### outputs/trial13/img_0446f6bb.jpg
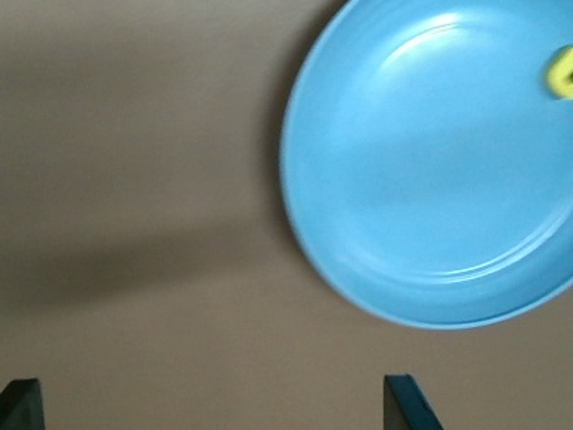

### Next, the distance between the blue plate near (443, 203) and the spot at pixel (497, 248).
roughly 4.3cm

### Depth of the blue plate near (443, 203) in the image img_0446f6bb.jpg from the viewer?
roughly 31.8cm

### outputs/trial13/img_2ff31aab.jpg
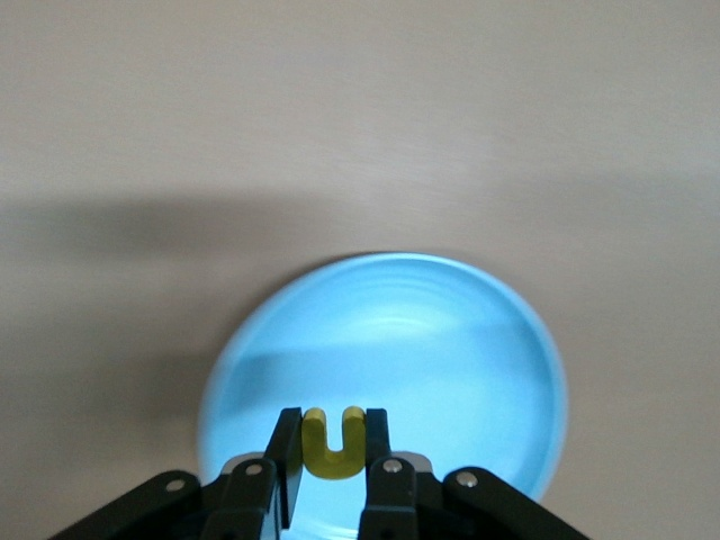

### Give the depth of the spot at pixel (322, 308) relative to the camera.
roughly 23.5cm

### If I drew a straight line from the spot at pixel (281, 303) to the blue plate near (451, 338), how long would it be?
roughly 10.3cm

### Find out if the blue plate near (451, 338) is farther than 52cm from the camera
no

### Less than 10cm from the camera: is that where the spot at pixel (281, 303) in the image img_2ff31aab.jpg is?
no

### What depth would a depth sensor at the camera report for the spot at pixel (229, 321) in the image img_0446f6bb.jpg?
roughly 32.3cm

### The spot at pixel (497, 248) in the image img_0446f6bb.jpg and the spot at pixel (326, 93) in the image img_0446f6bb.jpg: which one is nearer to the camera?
the spot at pixel (326, 93) in the image img_0446f6bb.jpg

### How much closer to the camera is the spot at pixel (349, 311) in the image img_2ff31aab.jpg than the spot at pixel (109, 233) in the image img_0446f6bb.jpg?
5.4cm

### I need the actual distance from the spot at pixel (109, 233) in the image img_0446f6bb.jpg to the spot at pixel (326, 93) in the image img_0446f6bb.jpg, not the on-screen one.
roughly 13.0cm

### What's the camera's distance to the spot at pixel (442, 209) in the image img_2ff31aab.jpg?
roughly 24.5cm

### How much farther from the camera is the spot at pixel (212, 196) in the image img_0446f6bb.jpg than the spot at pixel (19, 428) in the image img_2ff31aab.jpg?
7.2cm

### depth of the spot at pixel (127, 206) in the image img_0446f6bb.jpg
roughly 29.0cm

